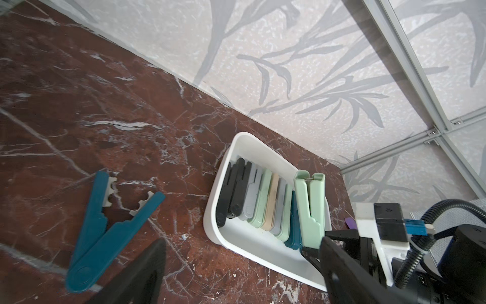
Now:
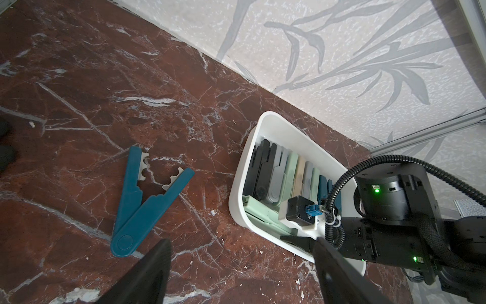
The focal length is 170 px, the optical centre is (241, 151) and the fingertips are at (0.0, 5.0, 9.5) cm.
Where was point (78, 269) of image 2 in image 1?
out of view
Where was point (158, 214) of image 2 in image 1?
[123, 242]
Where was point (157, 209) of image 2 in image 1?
[122, 236]
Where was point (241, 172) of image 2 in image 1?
[215, 190]
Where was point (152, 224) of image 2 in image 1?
[116, 253]
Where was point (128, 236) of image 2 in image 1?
[88, 268]
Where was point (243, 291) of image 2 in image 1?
out of view
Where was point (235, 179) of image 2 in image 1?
[209, 199]
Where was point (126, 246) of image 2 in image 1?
[84, 279]
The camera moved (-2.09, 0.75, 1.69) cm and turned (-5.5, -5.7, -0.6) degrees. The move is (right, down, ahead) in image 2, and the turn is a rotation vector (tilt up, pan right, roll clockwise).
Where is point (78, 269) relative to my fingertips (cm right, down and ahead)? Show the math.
In image 1: out of view, so can't triangulate
Depth by eye ≈ 20.3 cm
Right of the camera ≈ -19.5 cm
Down from the camera ≈ 13.2 cm
From the fingertips = (right, down, depth) - fingertips = (-19.5, 13.2, 20.3) - (0.0, 5.0, 9.5) = (-19.5, 8.2, 10.8) cm
If I closed now, would that point be between the fingertips? no
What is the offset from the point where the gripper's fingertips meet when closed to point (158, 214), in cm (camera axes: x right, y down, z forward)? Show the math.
In image 1: (123, 242)
Lens distortion: small
With the camera's turn undone = (123, 242) rotated by (5.5, 5.7, 0.6) degrees = (150, 216)
Parallax in x = 150 - 158 = -8 px, too small to triangulate
Depth by eye ≈ 24.3 cm
Right of the camera ≈ -11.9 cm
Down from the camera ≈ 8.5 cm
From the fingertips = (right, down, depth) - fingertips = (-11.9, 8.5, 24.3) - (0.0, 5.0, 9.5) = (-11.9, 3.5, 14.8) cm
If I closed now, would that point be between the fingertips? no
